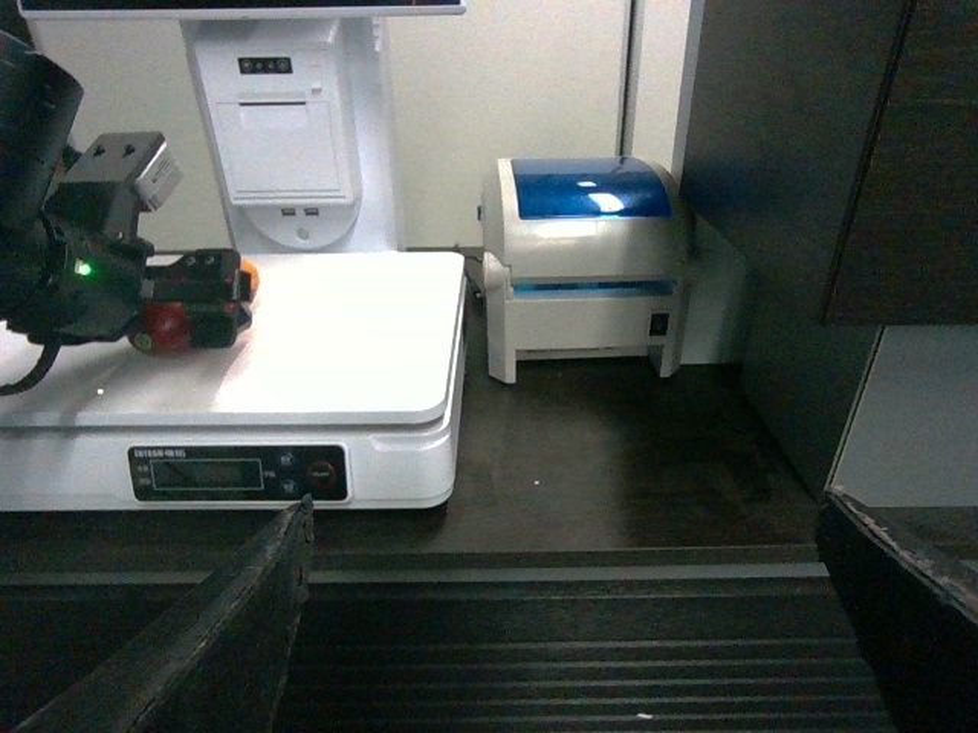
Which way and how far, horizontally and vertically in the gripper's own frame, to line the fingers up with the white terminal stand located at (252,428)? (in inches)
6.2 in to the left and 5.3 in down

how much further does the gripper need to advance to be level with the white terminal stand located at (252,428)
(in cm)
21.8 cm

